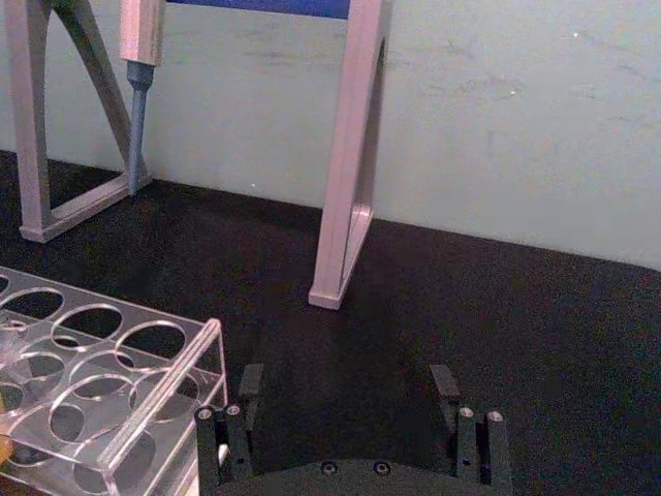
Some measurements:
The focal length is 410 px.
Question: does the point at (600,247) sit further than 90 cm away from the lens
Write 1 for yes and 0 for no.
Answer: 0

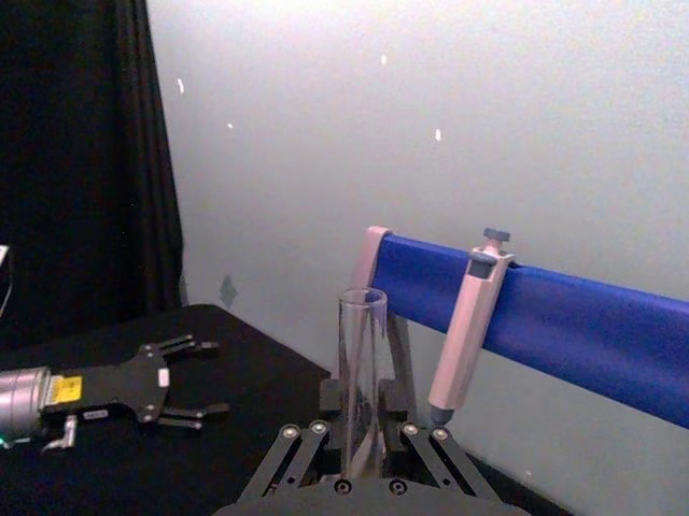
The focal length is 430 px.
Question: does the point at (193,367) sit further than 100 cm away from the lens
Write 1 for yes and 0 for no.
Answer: 0

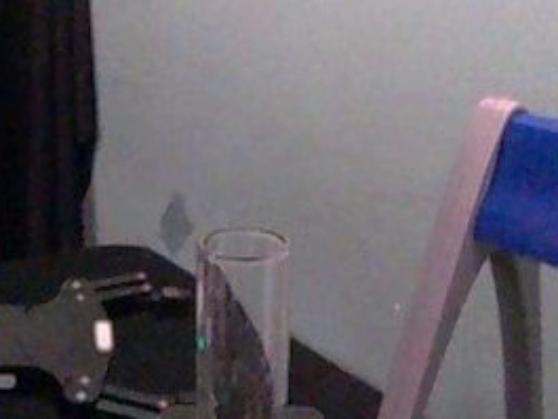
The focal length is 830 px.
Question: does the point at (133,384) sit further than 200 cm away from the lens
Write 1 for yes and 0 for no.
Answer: 0

